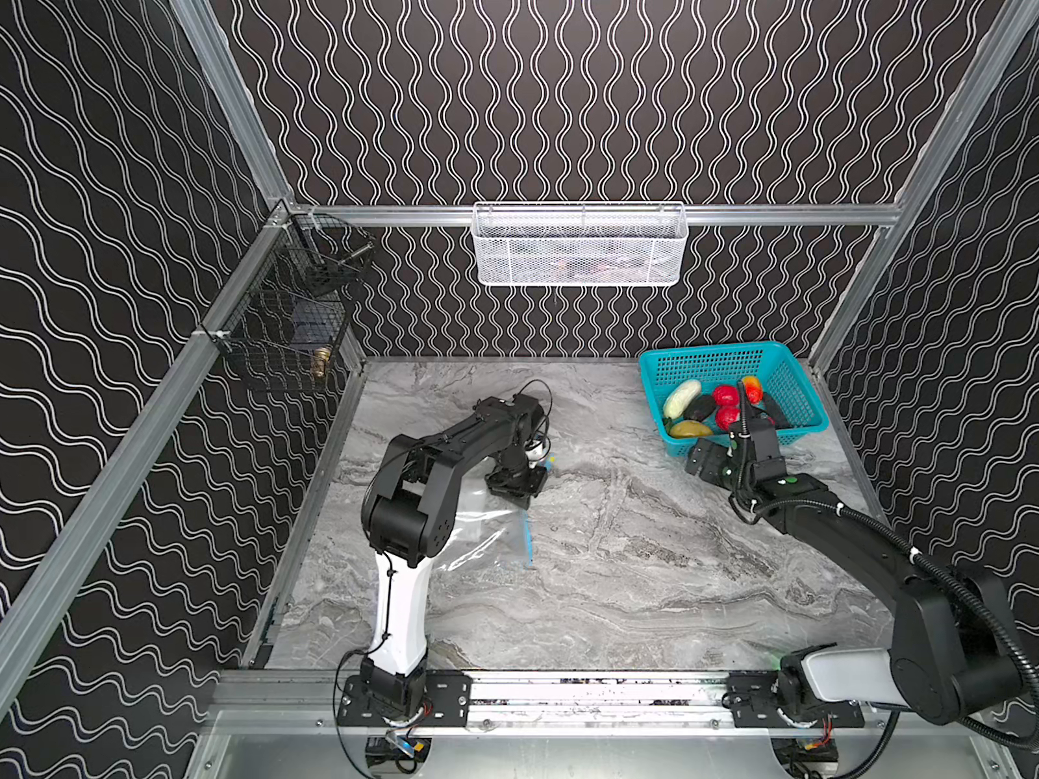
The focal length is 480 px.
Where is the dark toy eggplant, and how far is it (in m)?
(699, 409), 1.082 m
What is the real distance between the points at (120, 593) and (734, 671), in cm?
87.0
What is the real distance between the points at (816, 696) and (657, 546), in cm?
34.6
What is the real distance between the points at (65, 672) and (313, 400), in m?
0.62
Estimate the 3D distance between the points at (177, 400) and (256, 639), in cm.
47.7
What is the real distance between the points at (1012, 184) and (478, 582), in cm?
106.0
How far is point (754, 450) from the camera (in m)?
0.69
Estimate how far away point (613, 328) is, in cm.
120.7
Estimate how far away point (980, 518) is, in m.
0.76
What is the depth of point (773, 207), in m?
0.96
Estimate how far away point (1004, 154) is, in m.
0.74
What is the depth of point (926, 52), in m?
0.76
